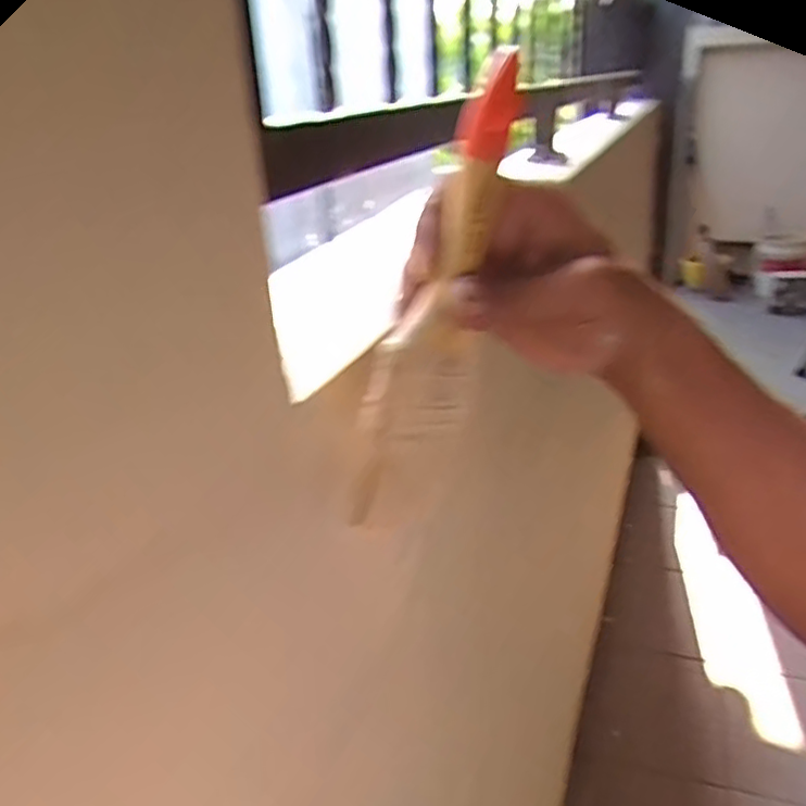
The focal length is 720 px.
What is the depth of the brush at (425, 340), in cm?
31.0
